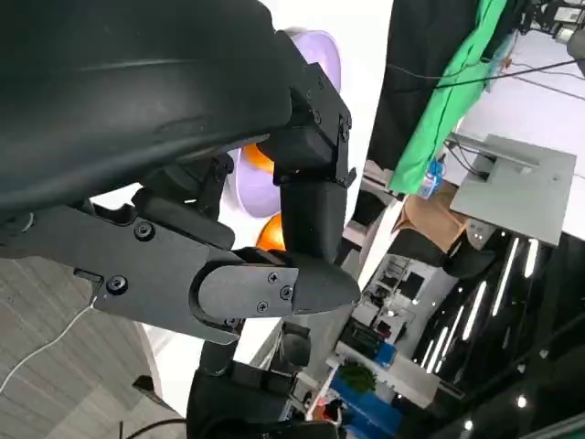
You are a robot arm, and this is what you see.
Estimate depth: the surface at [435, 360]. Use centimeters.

535.5 cm

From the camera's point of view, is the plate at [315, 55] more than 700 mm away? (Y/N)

N

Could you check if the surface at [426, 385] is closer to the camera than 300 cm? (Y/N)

N

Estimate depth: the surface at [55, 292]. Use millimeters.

1096 mm

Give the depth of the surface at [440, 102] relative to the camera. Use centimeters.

80.6 cm

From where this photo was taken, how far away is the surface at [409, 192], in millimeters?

998 mm

